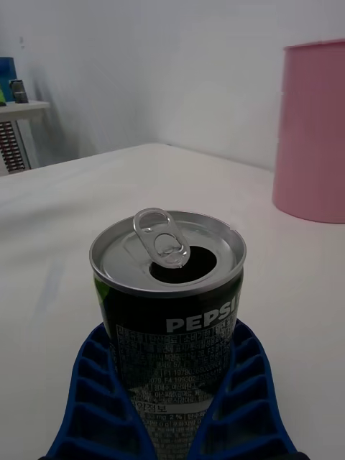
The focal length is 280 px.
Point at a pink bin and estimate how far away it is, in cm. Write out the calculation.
Pixel: (310, 159)
Opposite edges: (308, 44), (308, 219)
Apparent size = 219 − 44 = 175 px
Real size ≈ 22.1 cm
Distance = focal length × real size ÷ apparent size = 280 × 22.1 ÷ 175 = 35.4 cm
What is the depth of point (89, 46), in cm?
107.2
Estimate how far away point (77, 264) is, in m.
0.353
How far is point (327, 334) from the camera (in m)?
0.236
